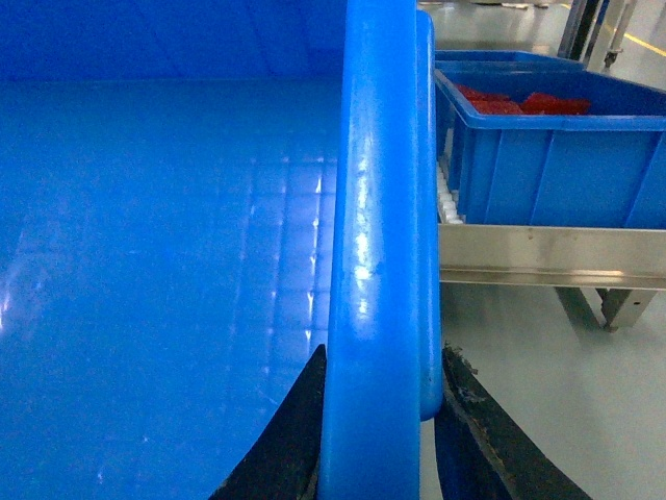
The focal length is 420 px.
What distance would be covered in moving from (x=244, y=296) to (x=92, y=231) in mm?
107

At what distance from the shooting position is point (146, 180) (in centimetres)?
26.2

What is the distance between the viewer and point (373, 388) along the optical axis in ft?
0.23

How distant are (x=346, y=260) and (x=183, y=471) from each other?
0.19m

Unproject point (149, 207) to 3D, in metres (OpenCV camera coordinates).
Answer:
(-0.118, -0.032, 0.256)

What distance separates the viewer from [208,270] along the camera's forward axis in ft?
0.80

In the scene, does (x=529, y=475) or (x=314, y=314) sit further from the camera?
(x=314, y=314)

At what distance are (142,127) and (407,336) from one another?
0.27 metres

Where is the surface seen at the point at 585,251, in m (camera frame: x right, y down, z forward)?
(0.364, -0.011, 0.620)

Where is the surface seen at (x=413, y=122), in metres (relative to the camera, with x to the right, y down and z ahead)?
(0.015, -0.029, 0.088)

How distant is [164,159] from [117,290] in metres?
0.09

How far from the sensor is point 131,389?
0.23m

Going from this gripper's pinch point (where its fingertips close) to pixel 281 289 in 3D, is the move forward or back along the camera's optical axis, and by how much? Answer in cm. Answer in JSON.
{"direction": "forward", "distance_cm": 13.7}

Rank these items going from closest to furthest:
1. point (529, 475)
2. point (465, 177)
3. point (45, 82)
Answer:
point (529, 475)
point (45, 82)
point (465, 177)

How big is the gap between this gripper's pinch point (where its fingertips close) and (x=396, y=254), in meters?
0.03

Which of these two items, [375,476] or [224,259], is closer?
[375,476]

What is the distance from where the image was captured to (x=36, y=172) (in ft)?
0.90

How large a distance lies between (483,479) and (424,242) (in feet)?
0.14

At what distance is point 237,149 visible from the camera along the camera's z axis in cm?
26.5

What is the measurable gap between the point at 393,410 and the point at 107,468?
21.2 cm

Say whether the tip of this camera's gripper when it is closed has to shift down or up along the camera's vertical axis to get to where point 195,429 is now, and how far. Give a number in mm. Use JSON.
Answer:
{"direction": "down", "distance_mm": 66}

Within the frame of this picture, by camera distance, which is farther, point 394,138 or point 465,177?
point 465,177

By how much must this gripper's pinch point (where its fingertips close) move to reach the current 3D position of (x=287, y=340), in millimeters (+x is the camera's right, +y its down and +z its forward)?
(-38, 21, 125)

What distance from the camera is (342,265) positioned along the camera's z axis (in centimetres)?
7.9

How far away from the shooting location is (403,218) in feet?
0.27

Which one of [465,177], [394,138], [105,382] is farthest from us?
[465,177]

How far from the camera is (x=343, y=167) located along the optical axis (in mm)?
85
